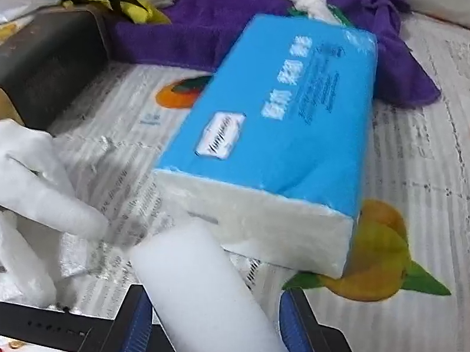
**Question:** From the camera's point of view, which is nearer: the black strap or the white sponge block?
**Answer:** That's the white sponge block.

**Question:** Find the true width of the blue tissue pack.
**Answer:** Somewhere near 0.085 meters.

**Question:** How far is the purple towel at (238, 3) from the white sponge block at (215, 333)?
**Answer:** roughly 0.375 meters

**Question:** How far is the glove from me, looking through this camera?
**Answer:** Looks like 0.172 meters.

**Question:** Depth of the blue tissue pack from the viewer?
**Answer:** Roughly 0.157 meters from the viewpoint.

